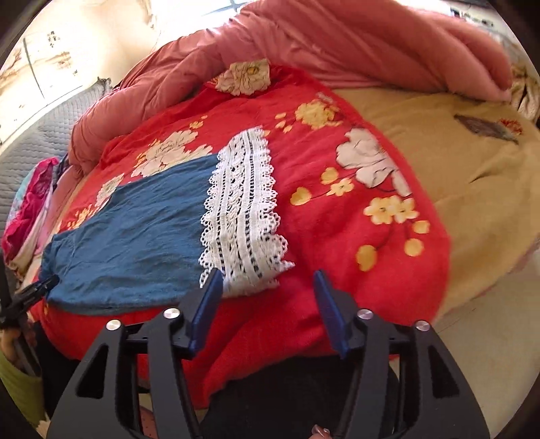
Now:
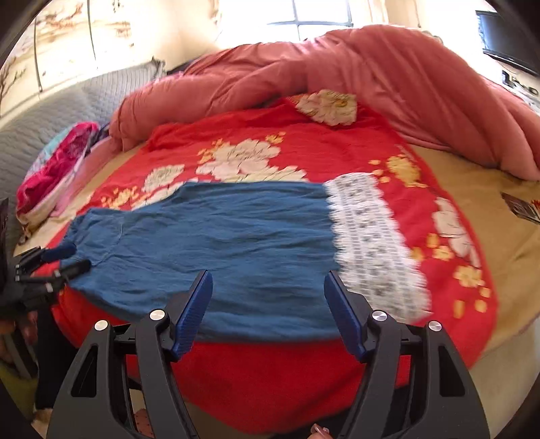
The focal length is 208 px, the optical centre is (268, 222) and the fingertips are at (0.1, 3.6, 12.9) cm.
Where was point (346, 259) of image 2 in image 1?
[209, 218]
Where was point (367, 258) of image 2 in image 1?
[226, 213]
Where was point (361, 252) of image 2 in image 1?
[223, 207]
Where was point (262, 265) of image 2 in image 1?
[147, 242]
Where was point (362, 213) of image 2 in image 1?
[235, 168]
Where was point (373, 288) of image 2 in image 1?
[225, 244]
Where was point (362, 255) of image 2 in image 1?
[223, 210]
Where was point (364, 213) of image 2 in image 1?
[237, 168]
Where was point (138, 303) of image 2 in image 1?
[79, 295]
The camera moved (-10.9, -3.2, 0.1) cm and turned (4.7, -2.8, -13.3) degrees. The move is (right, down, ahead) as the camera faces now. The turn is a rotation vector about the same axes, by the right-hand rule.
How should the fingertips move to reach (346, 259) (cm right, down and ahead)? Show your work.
In image 1: (209, 218)
Lens distortion: small
With the camera's turn undone = (209, 218) rotated by (-4.7, 2.8, 13.3) degrees = (220, 223)
Parallax in x = 220 - 346 = -126 px
Pixels from centre = 220 - 268 = -48 px
Depth = (focal length · move right - pixels from centre · move ahead) / parallax = (208 · (-10.9) - (-48) · 0.1) / (-126) = (-2267.2 - (-4.8)) / (-126) = -2262.4 / (-126) = 18.0 cm
Right of the camera ≈ 7.2 cm
Down from the camera ≈ 3.4 cm
Offset = (right, down, depth) - fingertips = (7.2, 3.4, 18.0) - (0.1, 3.6, 12.9) = (7.1, -0.2, 5.1) cm
Between the fingers? no
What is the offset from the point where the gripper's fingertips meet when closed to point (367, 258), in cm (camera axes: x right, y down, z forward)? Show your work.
In image 1: (226, 213)
Lens distortion: too large to triangulate
Depth by eye ≈ 16.3 cm
Right of the camera ≈ 8.6 cm
Down from the camera ≈ 3.1 cm
Offset = (right, down, depth) - fingertips = (8.6, 3.1, 16.3) - (0.1, 3.6, 12.9) = (8.5, -0.5, 3.4) cm
Between the fingers? no
